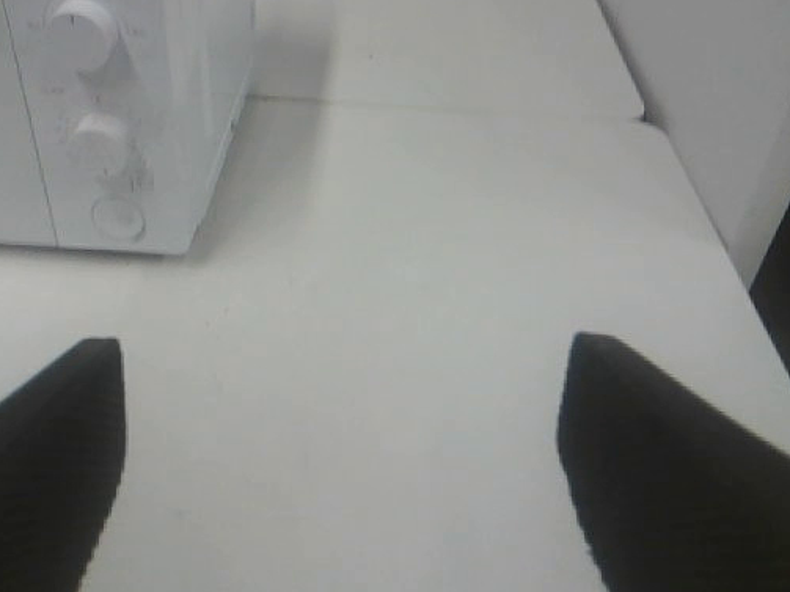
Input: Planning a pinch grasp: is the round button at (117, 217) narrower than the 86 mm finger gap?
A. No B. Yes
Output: B
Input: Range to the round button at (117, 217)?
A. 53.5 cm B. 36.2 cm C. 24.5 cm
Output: A
